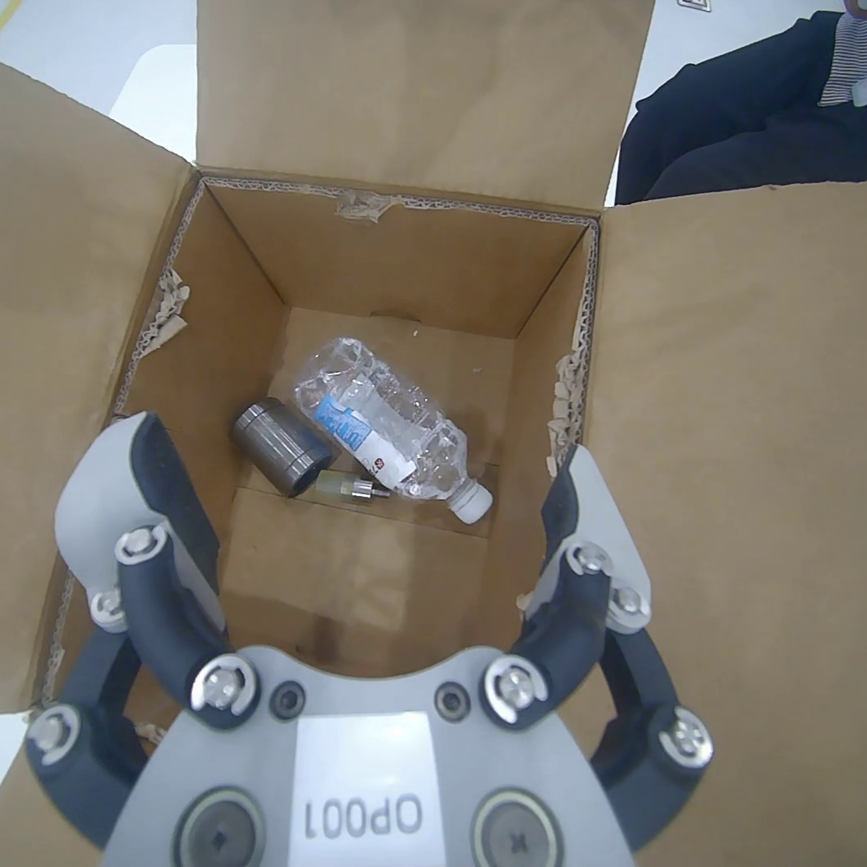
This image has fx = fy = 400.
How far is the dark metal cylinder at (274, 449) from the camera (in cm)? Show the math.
Real size ≈ 5.1 cm
Opposite edges: (257, 466), (305, 422)
Size in pixels = √((305 − 257)² + (466 − 422)²) = 65 px
Depth = focal length × real size / size in pixels = 400 × 5.1 / 65 = 31.4 cm
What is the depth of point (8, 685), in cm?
16.7
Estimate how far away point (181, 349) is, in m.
0.241
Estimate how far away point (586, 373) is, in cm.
18.3
